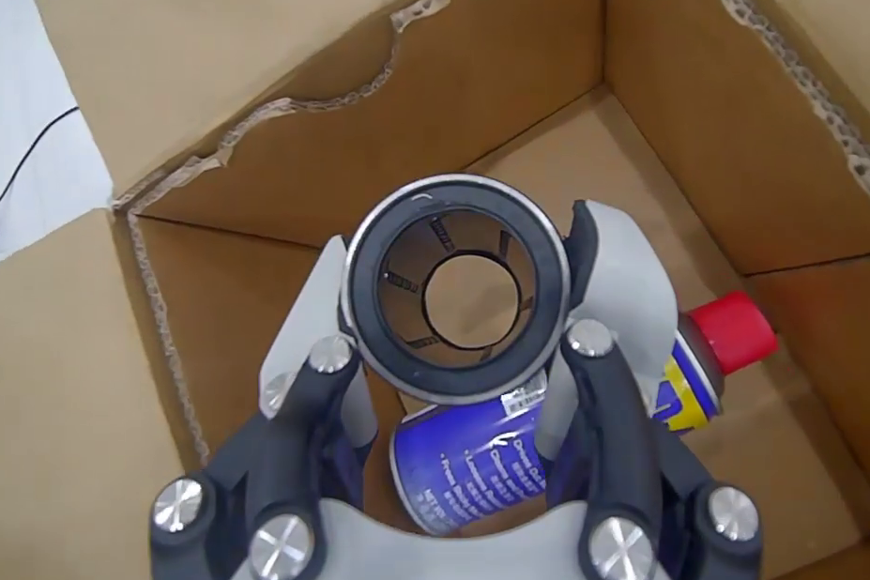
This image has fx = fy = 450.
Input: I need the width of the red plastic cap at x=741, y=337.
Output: 2.8 cm or so.
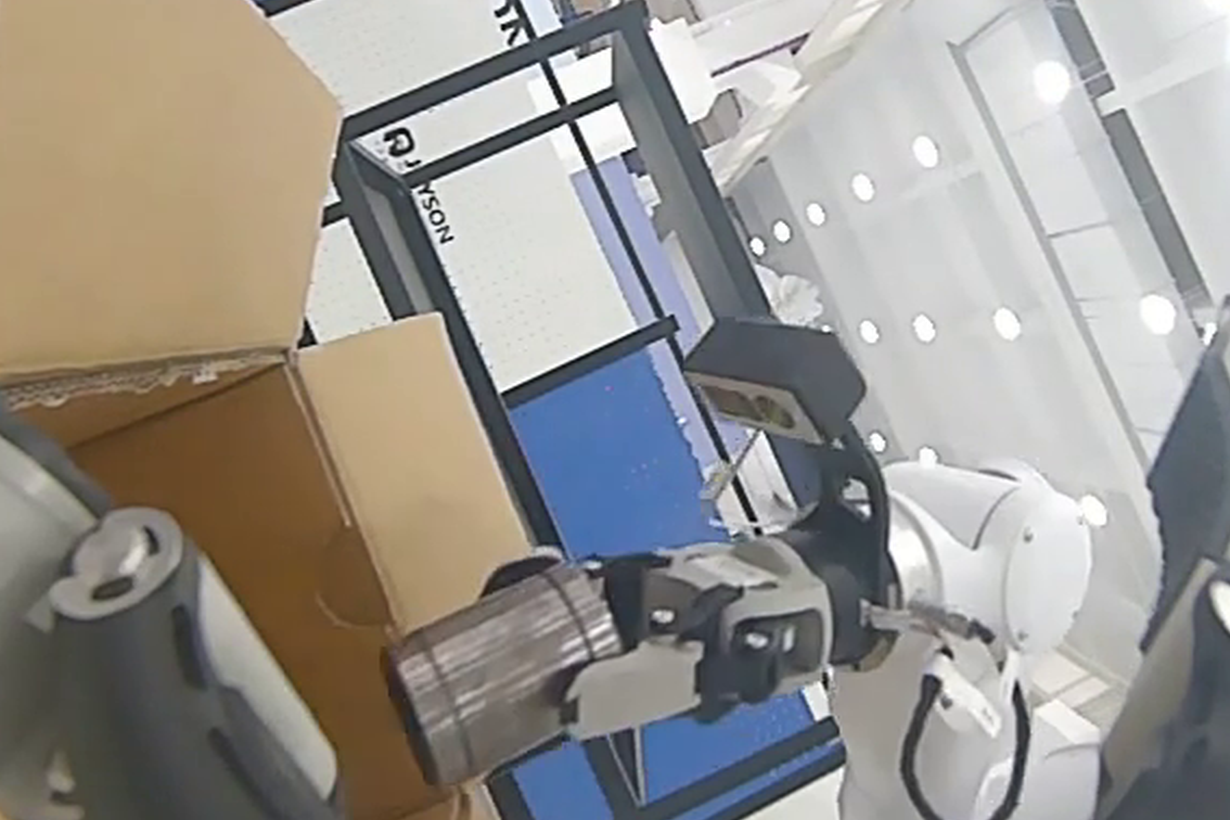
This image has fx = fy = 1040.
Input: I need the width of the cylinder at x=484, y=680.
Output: 5.0 cm or so.
